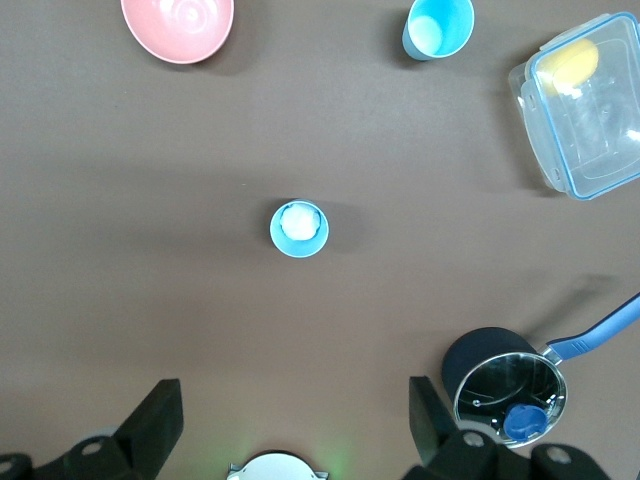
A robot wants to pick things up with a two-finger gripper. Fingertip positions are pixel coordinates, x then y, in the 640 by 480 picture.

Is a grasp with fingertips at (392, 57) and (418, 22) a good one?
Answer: Yes

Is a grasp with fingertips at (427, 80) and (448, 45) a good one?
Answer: No

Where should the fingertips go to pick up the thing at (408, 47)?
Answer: [[409, 59], [424, 42]]

